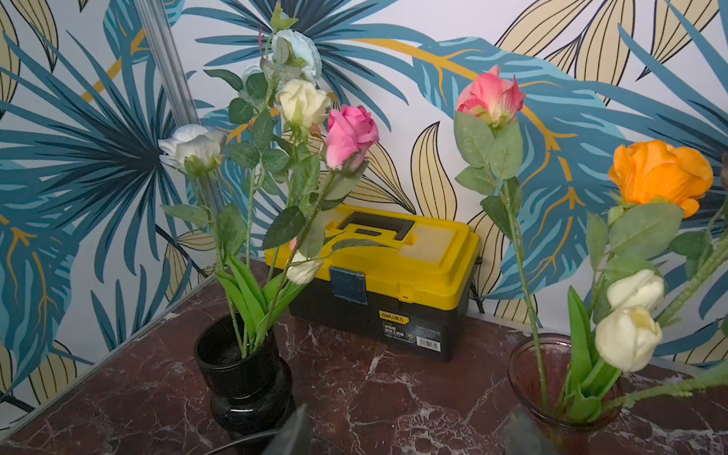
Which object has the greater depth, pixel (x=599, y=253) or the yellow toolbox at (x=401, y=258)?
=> the yellow toolbox at (x=401, y=258)
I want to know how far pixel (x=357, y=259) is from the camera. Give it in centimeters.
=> 60.8 cm
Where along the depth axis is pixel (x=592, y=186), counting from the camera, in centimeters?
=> 53.1 cm
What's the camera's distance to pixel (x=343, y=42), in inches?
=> 24.9 in
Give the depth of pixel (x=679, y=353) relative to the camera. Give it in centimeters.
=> 56.9 cm
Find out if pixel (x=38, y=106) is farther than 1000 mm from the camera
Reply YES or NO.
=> NO
